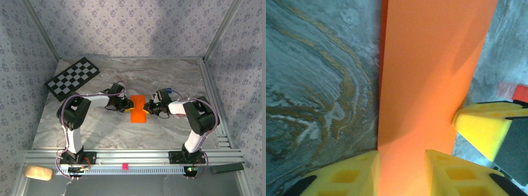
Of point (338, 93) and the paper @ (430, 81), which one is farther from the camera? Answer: the paper @ (430, 81)
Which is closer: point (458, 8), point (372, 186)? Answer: point (372, 186)
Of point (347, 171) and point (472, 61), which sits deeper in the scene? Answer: point (472, 61)
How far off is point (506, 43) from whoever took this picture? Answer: 17.4cm
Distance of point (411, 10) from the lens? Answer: 7.2cm
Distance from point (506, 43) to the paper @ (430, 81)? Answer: 13.2cm
